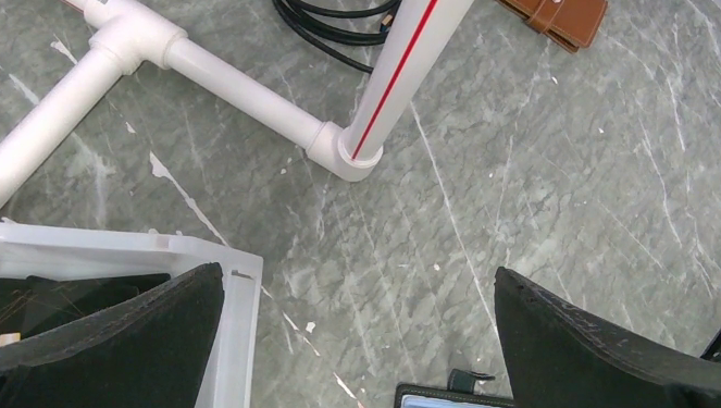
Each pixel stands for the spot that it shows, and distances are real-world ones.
From the spot at pixel <456, 123> to the spot at pixel <632, 296> it is 22 cm.
The vector from the spot at pixel <182, 266> to the spot at pixel <575, 346> has a length of 26 cm.
The segment joining the spot at pixel <196, 25> and the spot at pixel <323, 99> has a length of 12 cm.
The spot at pixel <196, 25> is at a depth of 39 cm.
Between the spot at pixel <182, 266> and the spot at pixel <575, 346>, the lens is nearest to the spot at pixel <575, 346>.
Of the spot at pixel <456, 123> and the spot at pixel <621, 31>, the one farther from the camera is the spot at pixel <621, 31>.
